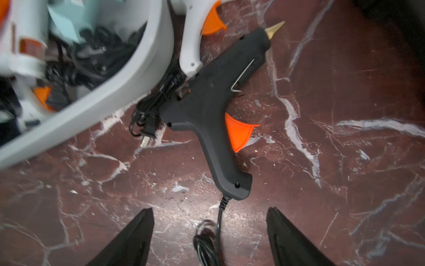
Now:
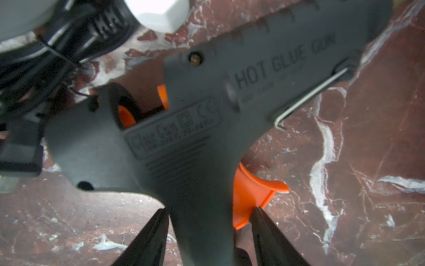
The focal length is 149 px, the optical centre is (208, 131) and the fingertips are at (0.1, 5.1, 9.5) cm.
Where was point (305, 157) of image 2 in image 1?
[278, 118]
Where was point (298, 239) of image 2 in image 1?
[293, 176]
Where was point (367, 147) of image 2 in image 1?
[317, 105]
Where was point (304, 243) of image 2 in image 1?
[299, 179]
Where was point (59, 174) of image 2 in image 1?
[157, 148]
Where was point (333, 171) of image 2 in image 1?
[300, 124]
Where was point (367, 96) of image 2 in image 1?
[303, 78]
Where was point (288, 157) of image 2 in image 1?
[267, 120]
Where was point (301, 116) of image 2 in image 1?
[267, 96]
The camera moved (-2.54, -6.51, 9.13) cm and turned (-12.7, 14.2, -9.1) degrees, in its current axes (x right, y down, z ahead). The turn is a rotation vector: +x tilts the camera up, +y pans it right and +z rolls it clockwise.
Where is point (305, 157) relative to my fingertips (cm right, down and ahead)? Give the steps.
Same point in image 1: (278, 118)
Lens distortion: small
Corrected for the turn = (278, 118) rotated by (12.7, -14.2, 9.1) degrees = (242, 94)
Parallax in x = 242 - 305 = -63 px
Pixels from centre = 242 - 208 = 34 px
Depth = (focal length * move right - pixels from centre * move ahead) / parallax = (149 * (-2.54) - 34 * 9.13) / (-63) = (-378.46 - 310.42) / (-63) = -688.88 / (-63) = 10.9 cm
Right of the camera = (x - centre x) * depth / focal length = (305 - 208) * 10.9 / 149 = 7.1 cm
Down from the camera = (y - centre y) * depth / focal length = (157 - 131) * 10.9 / 149 = 1.9 cm
Offset = (right, down, depth) - fingertips = (7.1, 1.9, 10.9) - (0.1, 5.1, 9.5) = (7.0, -3.2, 1.4) cm
Between the fingers? no
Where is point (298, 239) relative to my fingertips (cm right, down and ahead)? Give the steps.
Same point in image 1: (293, 176)
Lens distortion: small
Corrected for the turn = (293, 176) rotated by (12.7, -14.2, 9.1) degrees = (242, 148)
Parallax in y = 148 - 239 = -91 px
Pixels from centre = 148 - 131 = 17 px
Depth = (focal length * move down - pixels from centre * move ahead) / parallax = (149 * (-6.51) - 17 * 9.13) / (-91) = (-969.99 - 155.21) / (-91) = -1125.2 / (-91) = 12.4 cm
Right of the camera ≈ 7.5 cm
Down from the camera ≈ 8.5 cm
Offset = (right, down, depth) - fingertips = (7.5, 8.5, 12.4) - (0.1, 5.1, 9.5) = (7.4, 3.4, 2.9) cm
Between the fingers? no
